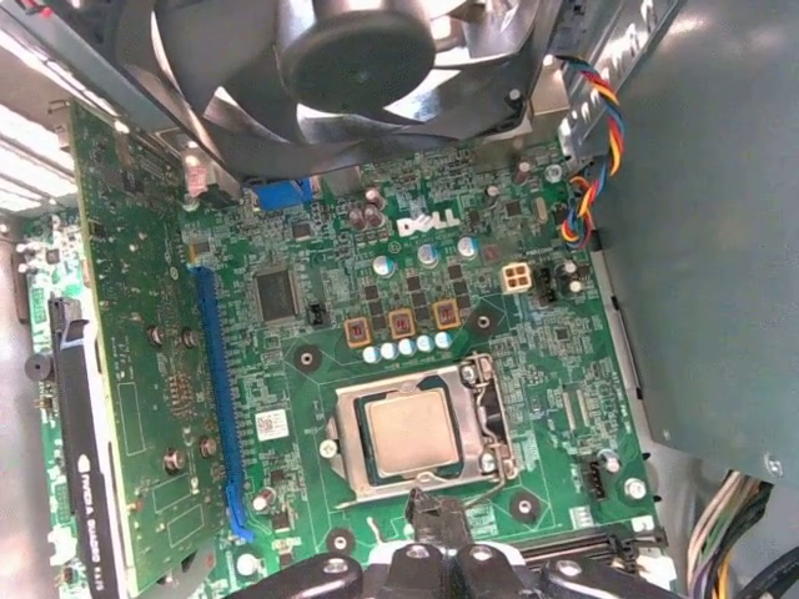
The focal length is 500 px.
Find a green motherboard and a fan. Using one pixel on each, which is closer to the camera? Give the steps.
Green motherboard: at (406, 331), depth ≈ 20.2 cm
Fan: at (290, 87), depth ≈ 11.5 cm
Compare the depths: 11.5 < 20.2
Closer to the camera: fan
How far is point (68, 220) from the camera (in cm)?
22.3
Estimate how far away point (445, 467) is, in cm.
19.4
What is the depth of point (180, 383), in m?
0.173
